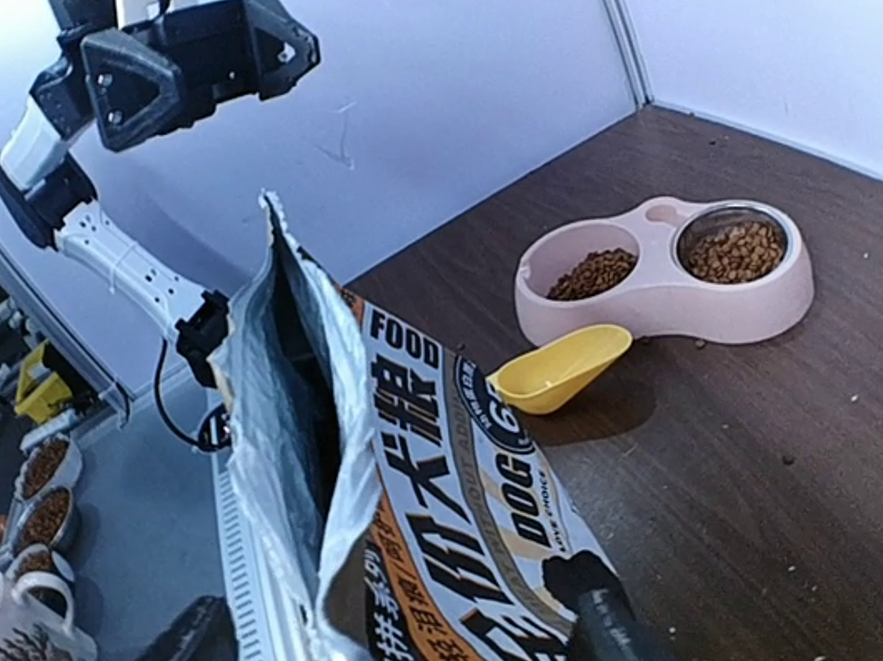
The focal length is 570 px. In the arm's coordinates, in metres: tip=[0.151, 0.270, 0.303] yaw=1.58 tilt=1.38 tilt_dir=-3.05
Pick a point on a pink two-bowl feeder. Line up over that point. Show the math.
Pink two-bowl feeder: at (658, 302)
Going straight down, the gripper lands: below the picture
Gap right in the picture ≈ 0.146 m
Gap up in the picture ≈ 0.346 m
Picture right, in the arm's axes = (cos(yaw), sin(yaw)) = (cos(1.58), sin(1.58)) = (-0.009, 1.000)
Picture up, in the arm's axes = (-sin(yaw), cos(yaw)) = (-1.000, -0.009)
Move = gap right · picture right + gap up · picture up = 0.146 · (-0.009, 1.000) + 0.346 · (-1.000, -0.009) = (-0.347, 0.143) m
Goal = tip + move = (0.151, 0.270) + (-0.347, 0.143) = (-0.196, 0.413) m
Length of the move = √((-0.347)² + 0.143²) = 0.375 m
Lined up to begin with (within 0.02 m)? 0.375 ≥ 0.02, so no
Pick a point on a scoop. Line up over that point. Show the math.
Scoop: at (540, 378)
Going straight down, the gripper lands: below the picture
Gap right in the picture ≈ 0.022 m
Gap up in the picture ≈ 0.312 m
Picture right, in the arm's axes = (cos(yaw), sin(yaw)) = (cos(1.58), sin(1.58)) = (-0.009, 1.000)
Picture up, in the arm's axes = (-sin(yaw), cos(yaw)) = (-1.000, -0.009)
Move = gap right · picture right + gap up · picture up = 0.022 · (-0.009, 1.000) + 0.312 · (-1.000, -0.009) = (-0.312, 0.019) m
Goal = tip + move = (0.151, 0.270) + (-0.312, 0.019) = (-0.161, 0.289) m
Length of the move = √((-0.312)² + 0.019²) = 0.313 m
Lined up to begin with (within 0.02 m)? 0.313 ≥ 0.02, so no
